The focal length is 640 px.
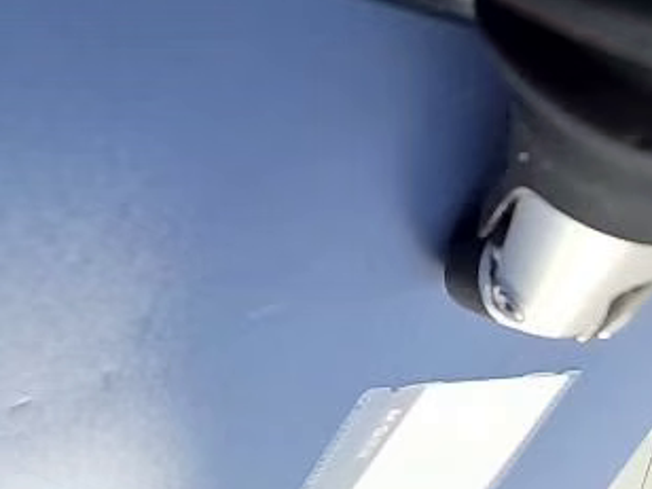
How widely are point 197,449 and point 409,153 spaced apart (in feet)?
0.209

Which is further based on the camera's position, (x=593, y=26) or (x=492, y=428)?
(x=492, y=428)

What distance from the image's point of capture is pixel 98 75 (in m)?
0.068

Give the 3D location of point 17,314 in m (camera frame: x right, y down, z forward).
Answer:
(-0.039, 0.009, 0.083)

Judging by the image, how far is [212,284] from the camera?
3.71 inches

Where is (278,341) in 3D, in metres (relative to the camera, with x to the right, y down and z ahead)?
(-0.008, 0.016, 0.108)

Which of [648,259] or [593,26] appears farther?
[648,259]

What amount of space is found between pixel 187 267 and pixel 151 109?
0.083ft

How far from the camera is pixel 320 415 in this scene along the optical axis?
12.6cm

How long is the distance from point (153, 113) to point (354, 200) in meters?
0.034

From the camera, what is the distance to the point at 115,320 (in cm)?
9.0

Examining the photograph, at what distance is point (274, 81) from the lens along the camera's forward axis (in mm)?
77

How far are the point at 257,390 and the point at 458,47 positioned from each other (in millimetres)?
66

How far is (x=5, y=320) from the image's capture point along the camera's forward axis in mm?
82

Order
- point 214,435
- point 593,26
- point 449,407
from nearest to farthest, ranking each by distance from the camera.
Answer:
point 593,26, point 214,435, point 449,407

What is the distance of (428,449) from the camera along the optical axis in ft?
0.508

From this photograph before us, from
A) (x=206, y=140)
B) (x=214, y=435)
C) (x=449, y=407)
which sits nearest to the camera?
(x=206, y=140)

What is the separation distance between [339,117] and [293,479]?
0.083 meters

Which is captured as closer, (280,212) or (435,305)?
(280,212)

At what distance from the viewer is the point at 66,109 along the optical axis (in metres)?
0.069

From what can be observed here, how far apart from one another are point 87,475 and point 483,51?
89mm

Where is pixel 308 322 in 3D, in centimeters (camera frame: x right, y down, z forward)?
(-0.3, 1.3, 10.8)

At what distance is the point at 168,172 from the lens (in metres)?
0.079
